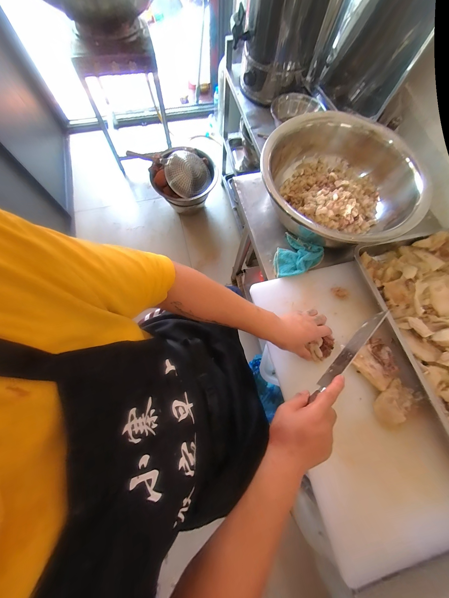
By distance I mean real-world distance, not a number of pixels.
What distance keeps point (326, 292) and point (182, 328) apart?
38.6cm

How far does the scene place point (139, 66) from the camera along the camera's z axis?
46.38 inches

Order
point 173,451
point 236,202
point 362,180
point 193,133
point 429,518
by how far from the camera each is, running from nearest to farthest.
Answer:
point 173,451, point 429,518, point 362,180, point 236,202, point 193,133

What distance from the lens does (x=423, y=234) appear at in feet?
1.95

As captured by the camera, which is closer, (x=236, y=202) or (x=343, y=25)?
(x=343, y=25)

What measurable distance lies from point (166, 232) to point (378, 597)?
1711 millimetres

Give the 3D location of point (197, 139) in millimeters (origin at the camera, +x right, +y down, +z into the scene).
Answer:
(-226, -1323, 1763)

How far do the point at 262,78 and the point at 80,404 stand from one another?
1321mm

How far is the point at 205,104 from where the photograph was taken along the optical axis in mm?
1772

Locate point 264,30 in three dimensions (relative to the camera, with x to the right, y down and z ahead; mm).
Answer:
(148, -988, 783)

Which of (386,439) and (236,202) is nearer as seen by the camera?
(386,439)

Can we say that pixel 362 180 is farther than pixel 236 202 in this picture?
No

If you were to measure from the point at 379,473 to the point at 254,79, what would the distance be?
4.573ft

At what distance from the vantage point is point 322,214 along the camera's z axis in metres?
0.59

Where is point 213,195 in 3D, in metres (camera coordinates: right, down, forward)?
(-0.083, -0.783, 1.612)

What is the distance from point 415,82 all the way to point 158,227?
4.600 ft

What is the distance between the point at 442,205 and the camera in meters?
0.65

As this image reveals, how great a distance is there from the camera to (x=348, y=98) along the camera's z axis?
1035 millimetres

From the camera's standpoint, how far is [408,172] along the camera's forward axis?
20.36 inches

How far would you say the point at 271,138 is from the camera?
577 mm

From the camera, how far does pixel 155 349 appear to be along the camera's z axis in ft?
0.94

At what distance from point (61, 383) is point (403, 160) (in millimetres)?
784

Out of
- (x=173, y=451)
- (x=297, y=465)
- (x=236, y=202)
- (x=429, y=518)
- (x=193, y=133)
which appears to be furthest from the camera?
(x=193, y=133)
